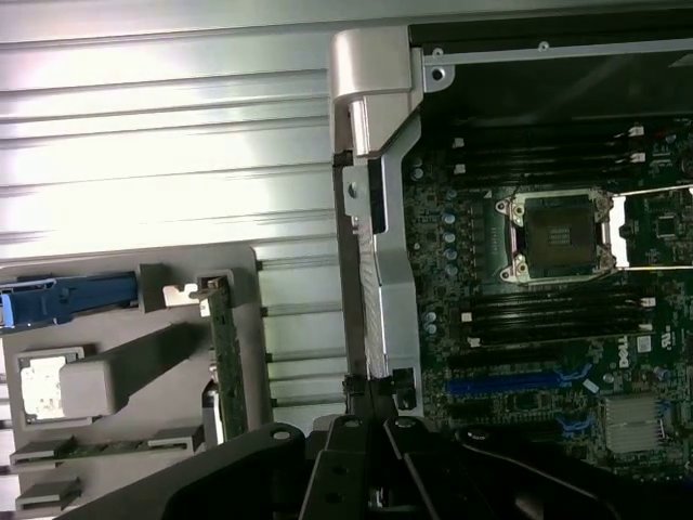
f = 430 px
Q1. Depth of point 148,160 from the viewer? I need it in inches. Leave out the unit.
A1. 14.2

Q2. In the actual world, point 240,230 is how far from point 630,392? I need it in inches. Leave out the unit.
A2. 14.0

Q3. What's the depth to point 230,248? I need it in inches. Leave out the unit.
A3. 14.2

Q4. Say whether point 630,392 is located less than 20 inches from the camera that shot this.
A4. yes

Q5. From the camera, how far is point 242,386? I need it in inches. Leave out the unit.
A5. 13.3

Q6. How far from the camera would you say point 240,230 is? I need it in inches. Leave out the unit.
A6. 14.3

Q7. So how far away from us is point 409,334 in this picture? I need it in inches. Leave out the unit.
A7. 7.8

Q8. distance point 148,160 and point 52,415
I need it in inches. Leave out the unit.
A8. 8.8

